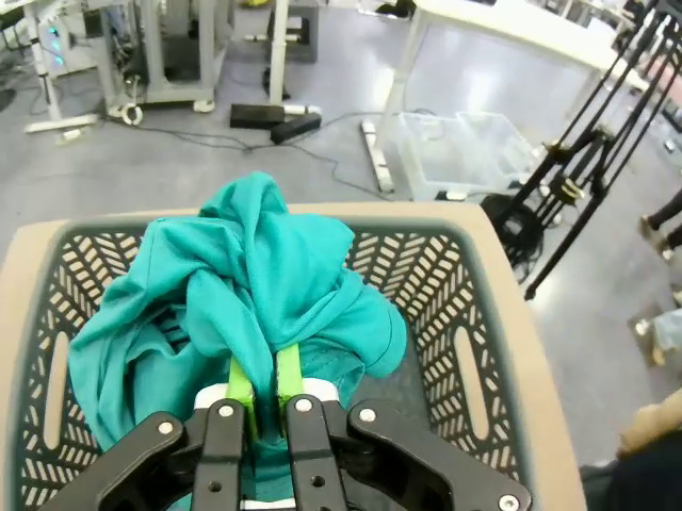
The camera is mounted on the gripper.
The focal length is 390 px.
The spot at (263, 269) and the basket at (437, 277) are 20.1 cm apart.
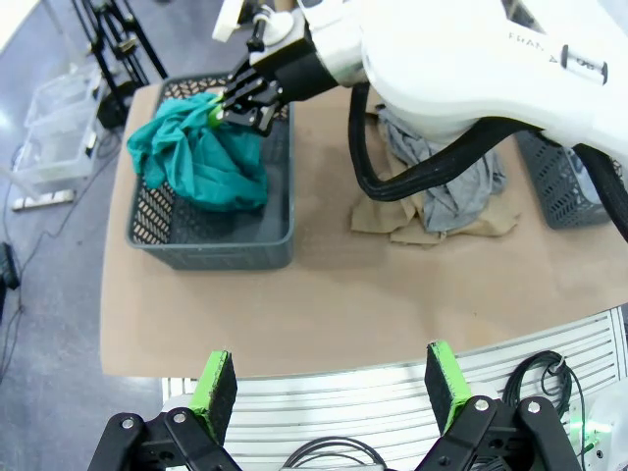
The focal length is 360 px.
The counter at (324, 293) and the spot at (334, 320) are 4.2 cm apart.
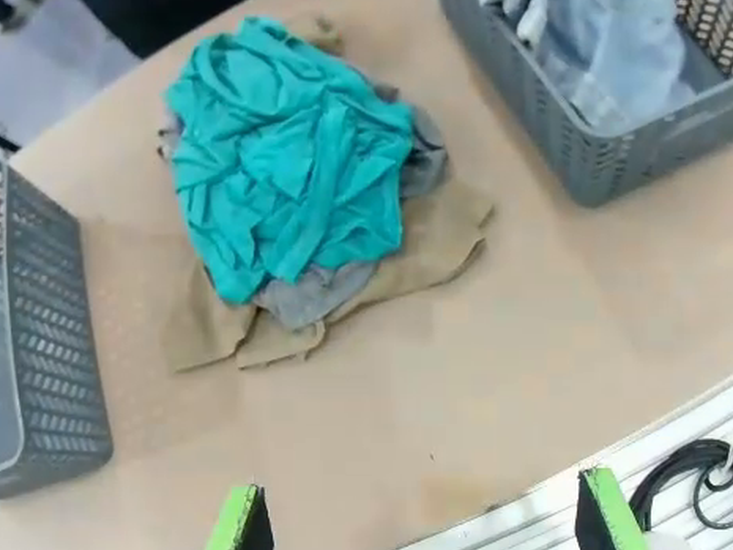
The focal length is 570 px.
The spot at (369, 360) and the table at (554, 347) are 14.5 cm apart.
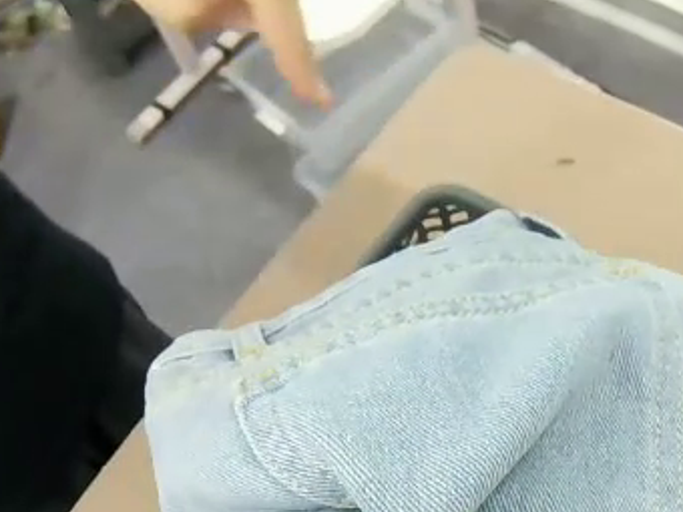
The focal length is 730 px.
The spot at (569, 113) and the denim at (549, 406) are 44.3 cm apart.
